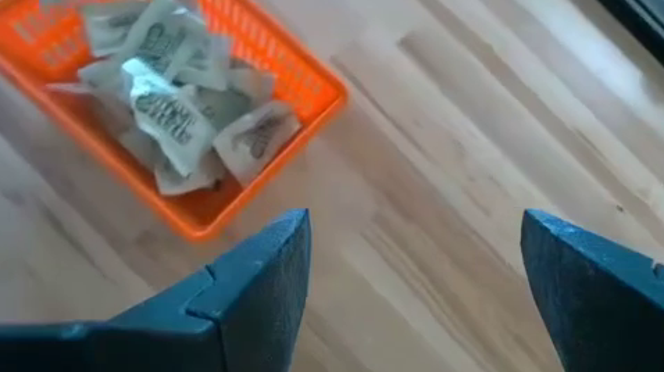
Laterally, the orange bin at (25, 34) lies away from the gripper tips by 0.193 metres left.
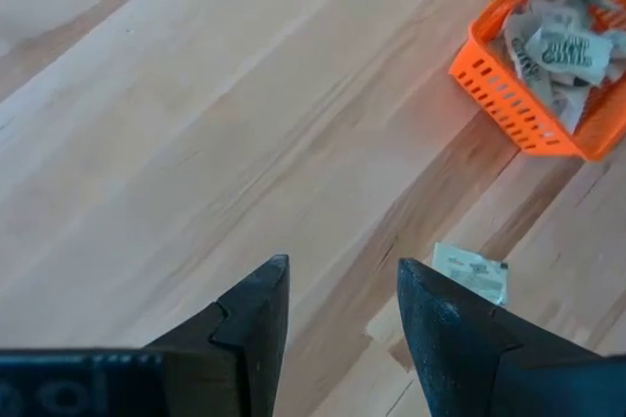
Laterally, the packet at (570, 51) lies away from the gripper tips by 0.158 metres right.
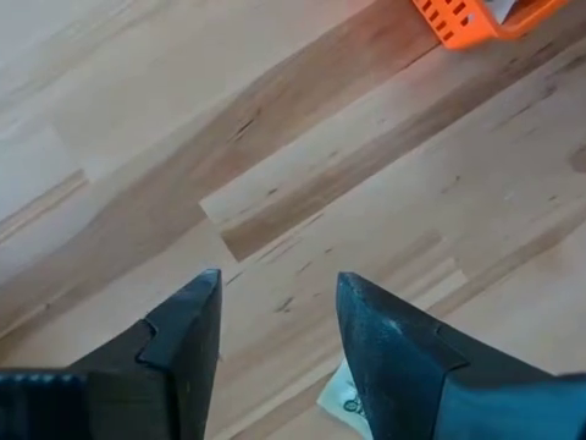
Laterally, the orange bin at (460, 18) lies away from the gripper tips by 0.101 metres right.
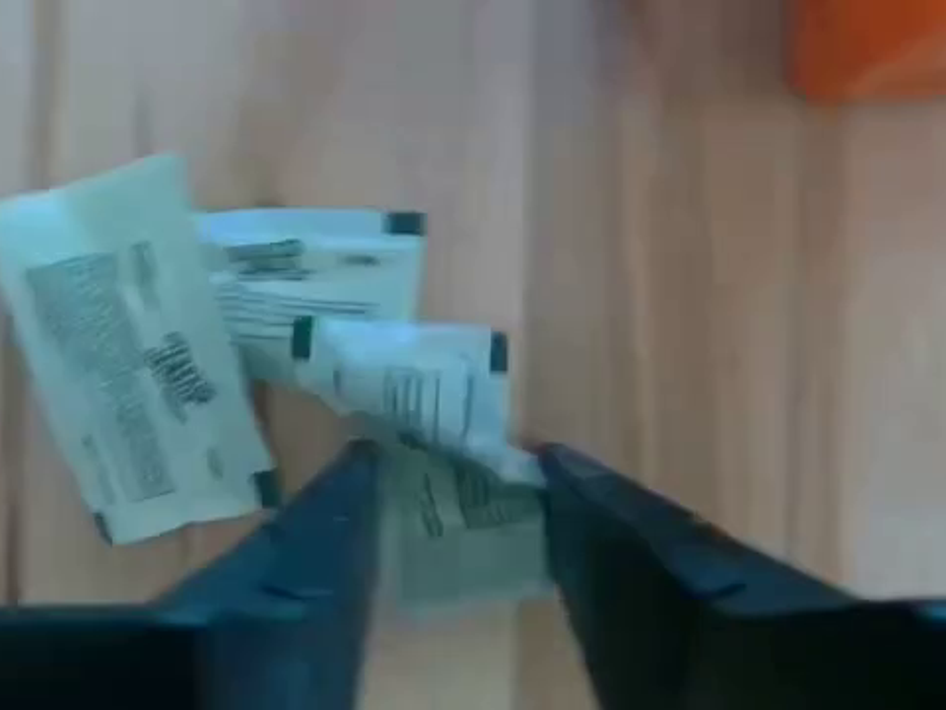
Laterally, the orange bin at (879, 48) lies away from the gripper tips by 0.056 metres right.
